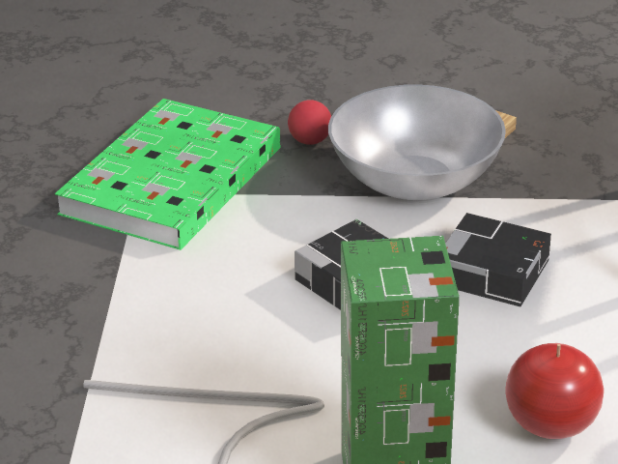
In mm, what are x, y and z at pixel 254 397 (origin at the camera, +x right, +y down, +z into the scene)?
(-42, 127, 1191)

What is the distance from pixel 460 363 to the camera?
1229 millimetres

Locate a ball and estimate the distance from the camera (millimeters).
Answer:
[309,122], 1476 millimeters

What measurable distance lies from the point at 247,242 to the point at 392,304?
1.316ft

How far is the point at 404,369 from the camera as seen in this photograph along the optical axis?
1.017m

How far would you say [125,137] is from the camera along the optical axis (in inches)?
58.09

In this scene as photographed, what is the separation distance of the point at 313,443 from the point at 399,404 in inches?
5.54

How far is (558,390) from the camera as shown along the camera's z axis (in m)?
1.115

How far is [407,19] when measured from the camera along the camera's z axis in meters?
1.719

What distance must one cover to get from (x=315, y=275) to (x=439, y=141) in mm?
253

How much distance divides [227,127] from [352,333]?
530mm

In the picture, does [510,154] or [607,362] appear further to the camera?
[510,154]

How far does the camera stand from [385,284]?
39.26 inches

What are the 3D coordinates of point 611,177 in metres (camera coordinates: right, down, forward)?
(0.282, -0.051, 1.449)

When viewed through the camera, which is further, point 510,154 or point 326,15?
point 326,15

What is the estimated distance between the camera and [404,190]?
4.519 ft

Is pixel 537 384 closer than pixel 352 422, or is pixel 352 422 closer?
pixel 352 422

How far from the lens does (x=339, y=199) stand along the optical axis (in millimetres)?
1424
